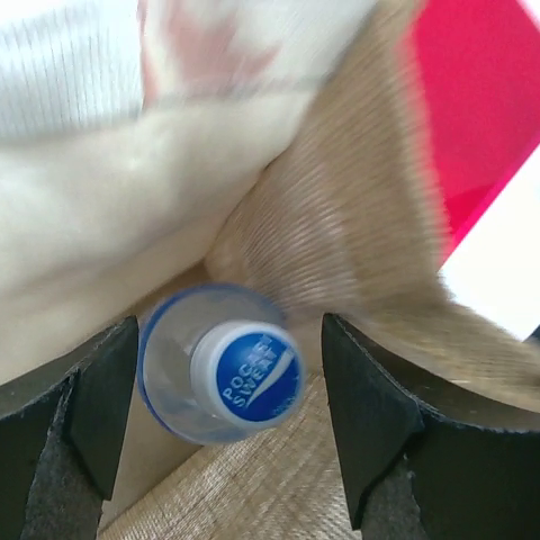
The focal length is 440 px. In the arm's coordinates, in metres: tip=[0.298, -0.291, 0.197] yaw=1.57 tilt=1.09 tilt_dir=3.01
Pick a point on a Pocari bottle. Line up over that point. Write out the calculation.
Pocari bottle: pixel (221, 366)
Where the gripper would land: (228, 326)
Error right in the image ≈ -0.008 m
Error up in the image ≈ -0.012 m
Image right, in the arm's axes = (cos(yaw), sin(yaw)) = (cos(1.57), sin(1.57)) = (0.001, 1.000)
Image up, in the arm's axes = (-sin(yaw), cos(yaw)) = (-1.000, 0.001)
Move = error right × image right + error up × image up = -0.008 × (0.001, 1.000) + (-0.012) × (-1.000, 0.001) = (0.012, -0.008) m
Goal = tip + move = (0.298, -0.291) + (0.012, -0.008) = (0.310, -0.299) m
Length of the move = √(0.012² + (-0.008)²) = 0.014 m
Lined up before the move (within 0.02 m)? 0.014 < 0.02, so yes
